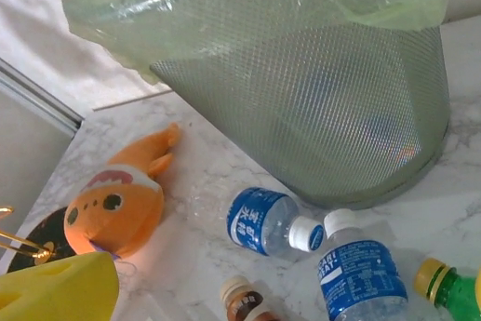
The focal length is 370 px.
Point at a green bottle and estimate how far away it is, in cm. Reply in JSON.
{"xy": [450, 291], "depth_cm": 25.9}
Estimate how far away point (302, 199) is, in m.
0.396
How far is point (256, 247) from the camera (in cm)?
34.8
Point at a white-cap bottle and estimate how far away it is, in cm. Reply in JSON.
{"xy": [267, 224], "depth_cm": 34.2}
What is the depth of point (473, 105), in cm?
38.5
